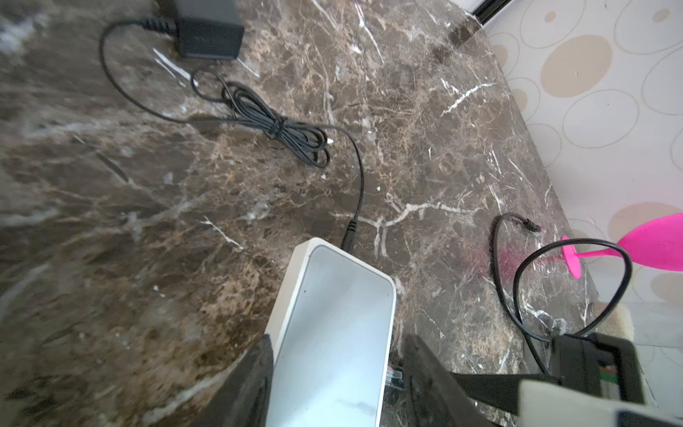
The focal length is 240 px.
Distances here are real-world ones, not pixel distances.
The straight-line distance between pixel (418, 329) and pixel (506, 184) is 29 cm.
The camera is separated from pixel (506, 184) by 37 cm.
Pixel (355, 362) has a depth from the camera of 13 cm.
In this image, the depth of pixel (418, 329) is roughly 19 cm.
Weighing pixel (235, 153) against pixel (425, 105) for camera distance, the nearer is pixel (235, 153).
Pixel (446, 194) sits 26 cm from the camera.
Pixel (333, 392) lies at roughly 12 cm from the camera.
